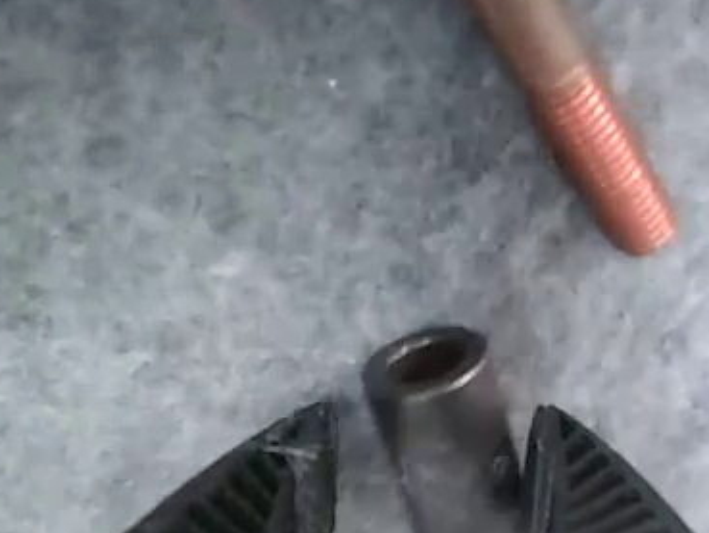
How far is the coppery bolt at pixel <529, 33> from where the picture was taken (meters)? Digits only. 0.11
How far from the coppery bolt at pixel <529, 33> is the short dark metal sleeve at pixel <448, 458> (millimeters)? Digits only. 58
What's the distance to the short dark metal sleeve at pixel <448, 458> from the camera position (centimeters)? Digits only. 12
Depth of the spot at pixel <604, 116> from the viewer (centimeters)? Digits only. 11
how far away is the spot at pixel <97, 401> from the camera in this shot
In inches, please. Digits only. 5
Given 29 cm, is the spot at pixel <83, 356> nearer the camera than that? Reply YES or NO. YES
